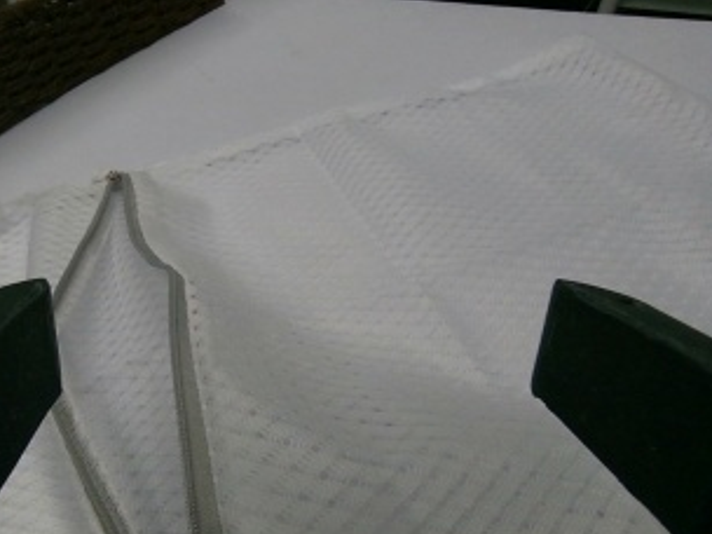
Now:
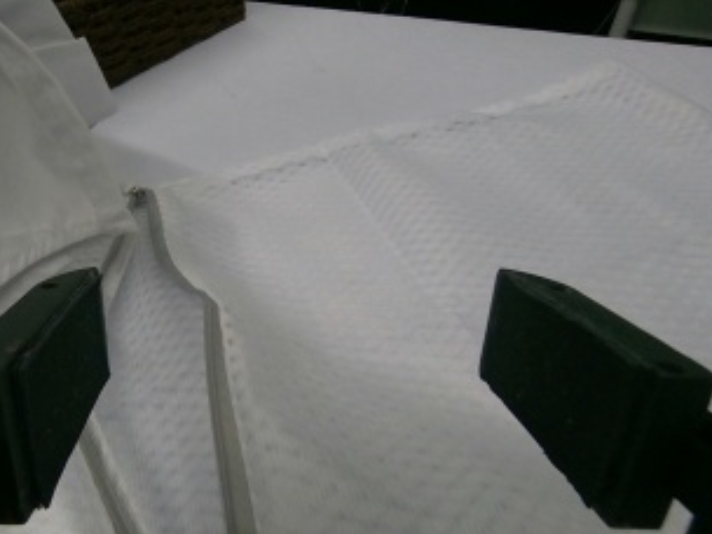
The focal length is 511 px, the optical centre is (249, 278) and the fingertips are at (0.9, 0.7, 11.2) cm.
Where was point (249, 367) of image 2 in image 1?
[212, 336]
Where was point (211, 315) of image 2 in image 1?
[177, 289]
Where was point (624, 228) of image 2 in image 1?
[584, 197]
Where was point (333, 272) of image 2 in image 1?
[303, 248]
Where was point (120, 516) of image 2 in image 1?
[90, 478]
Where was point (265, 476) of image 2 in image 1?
[222, 432]
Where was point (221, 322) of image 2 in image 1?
[186, 293]
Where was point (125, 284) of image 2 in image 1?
[101, 265]
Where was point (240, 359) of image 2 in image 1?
[203, 328]
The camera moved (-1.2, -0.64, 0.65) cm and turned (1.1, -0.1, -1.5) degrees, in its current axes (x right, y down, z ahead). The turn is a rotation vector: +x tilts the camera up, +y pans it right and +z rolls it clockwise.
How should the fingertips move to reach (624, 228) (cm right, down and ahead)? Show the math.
Match in image 1: (584, 197)
Lens distortion: small
Corrected for the turn = (584, 197) rotated by (-1.1, 0.1, 1.5) degrees = (586, 216)
Disparity in x = 586 - 624 = -38 px
Pixels from centre = 586 - 249 = 337 px
Depth = (focal length * move right - pixels from centre * move ahead) / disparity = (511 * (-1.2) - 337 * 0.65) / (-38) = (-613.2 - 219.05) / (-38) = -832.25 / (-38) = 21.9 cm
Right of the camera = (x - centre x) * depth / focal length = (624 - 249) * 21.9 / 511 = 16.1 cm
Down from the camera = (y - centre y) * depth / focal length = (228 - 278) * 21.9 / 511 = -2.1 cm
From the fingertips = (right, down, depth) - fingertips = (16.1, -2.1, 21.9) - (0.9, 0.7, 11.2) = (15.2, -2.8, 10.7) cm
Would closing now pinch that exact spot? no
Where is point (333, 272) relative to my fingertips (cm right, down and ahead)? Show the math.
Match in image 1: (303, 248)
Lens distortion: small
Corrected for the turn = (303, 248) rotated by (-1.1, 0.1, 1.5) degrees = (304, 259)
Disparity in x = 304 - 333 = -29 px
Pixels from centre = 304 - 249 = 55 px
Depth = (focal length * move right - pixels from centre * move ahead) / disparity = (511 * (-1.2) - 55 * 0.65) / (-29) = (-613.2 - 35.75) / (-29) = -648.95 / (-29) = 22.4 cm
Right of the camera = (x - centre x) * depth / focal length = (333 - 249) * 22.4 / 511 = 3.7 cm
Down from the camera = (y - centre y) * depth / focal length = (272 - 278) * 22.4 / 511 = -0.3 cm
From the fingertips = (right, down, depth) - fingertips = (3.7, -0.3, 22.4) - (0.9, 0.7, 11.2) = (2.8, -1.0, 11.2) cm
Would closing now pinch that exact spot? no
